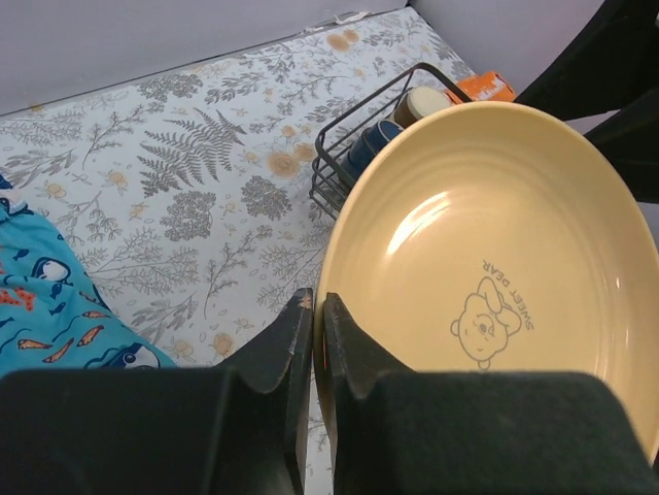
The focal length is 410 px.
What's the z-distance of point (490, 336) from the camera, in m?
0.189 m
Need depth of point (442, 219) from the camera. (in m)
0.189 m
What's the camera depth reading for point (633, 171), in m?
0.205 m
